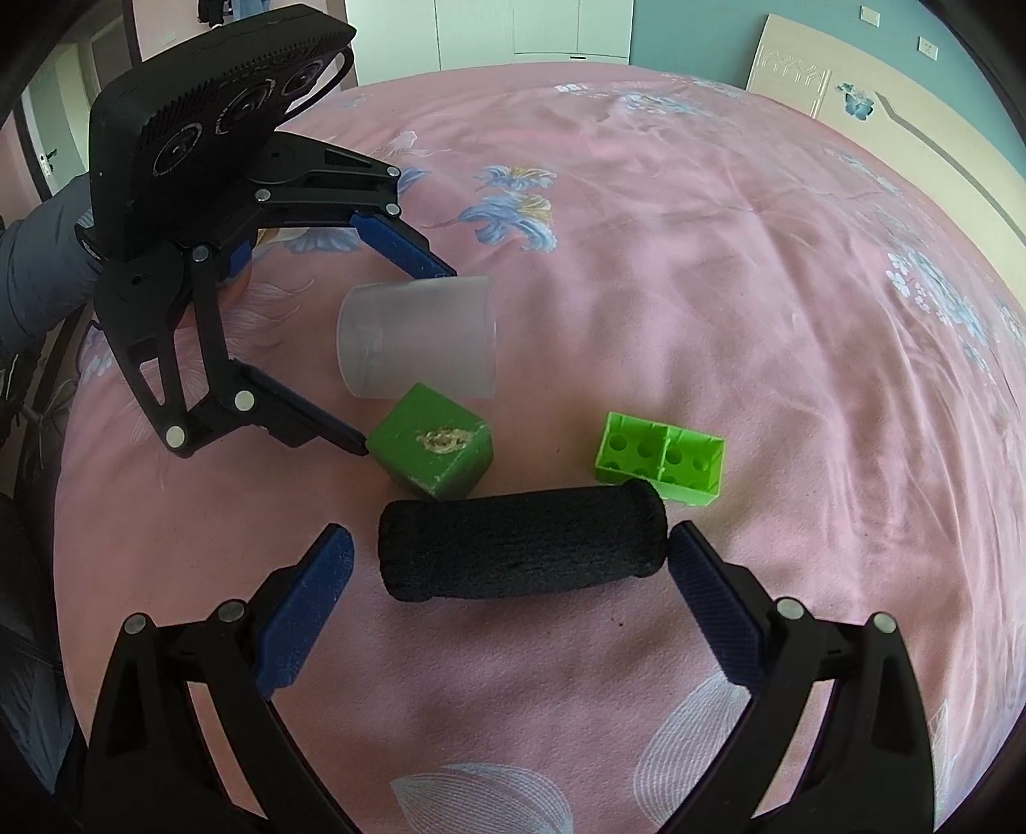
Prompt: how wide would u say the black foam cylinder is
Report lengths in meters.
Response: 0.030

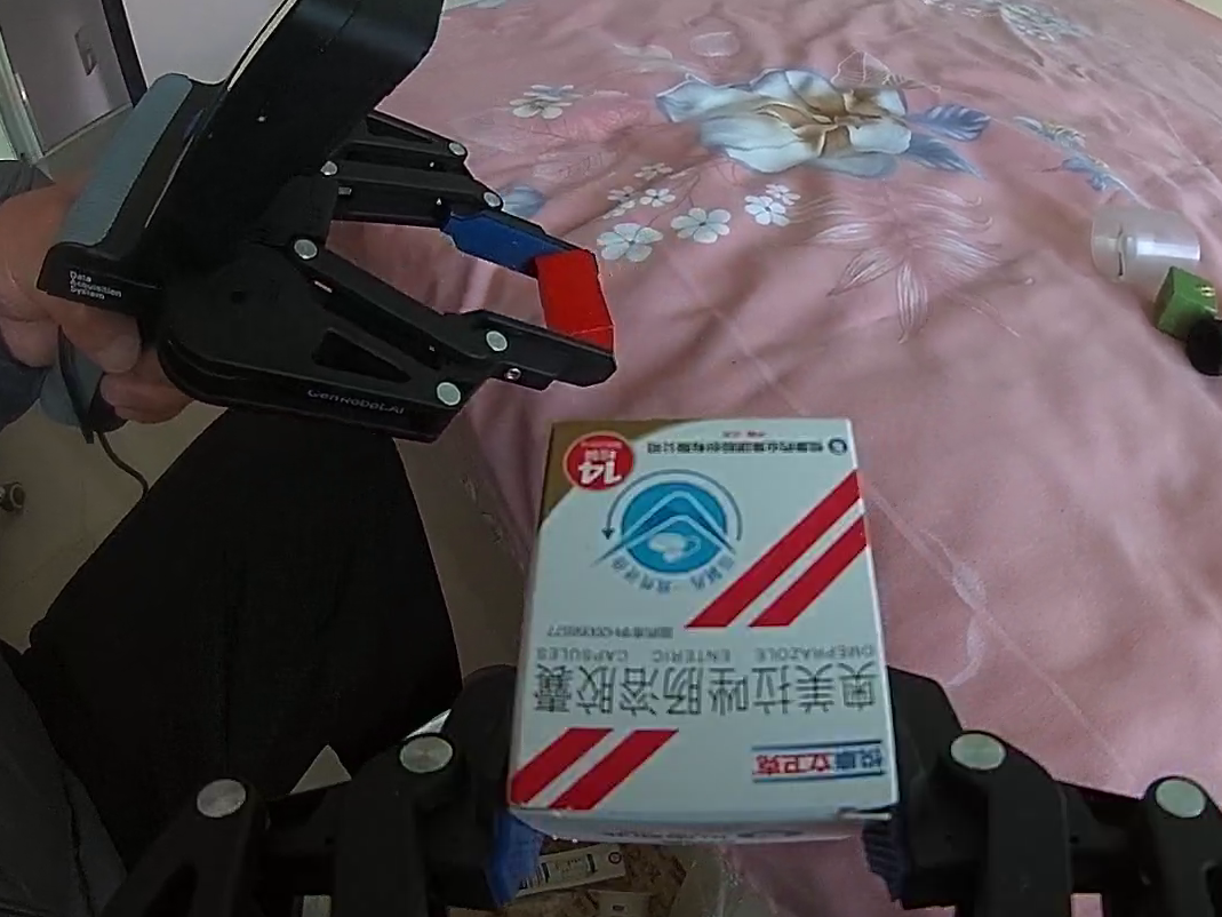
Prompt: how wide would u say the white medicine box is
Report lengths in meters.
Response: 0.043

